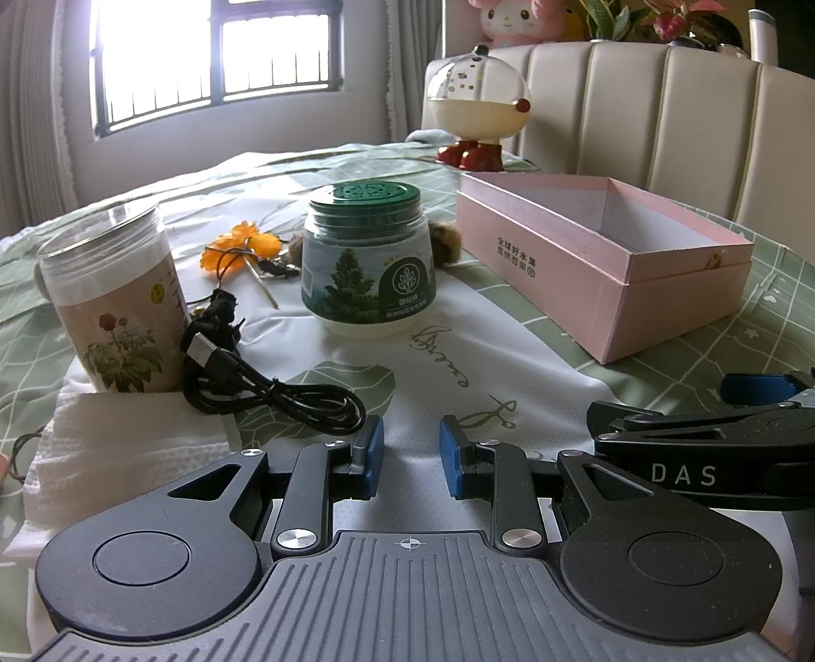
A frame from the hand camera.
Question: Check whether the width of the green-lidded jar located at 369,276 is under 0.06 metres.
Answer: No.

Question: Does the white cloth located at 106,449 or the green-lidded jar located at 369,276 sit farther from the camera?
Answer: The green-lidded jar is the farther one.

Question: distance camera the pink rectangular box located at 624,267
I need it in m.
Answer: It's roughly 0.170 metres from the lens.

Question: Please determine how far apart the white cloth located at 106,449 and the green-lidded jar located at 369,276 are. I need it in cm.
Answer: Roughly 16.2 centimetres.

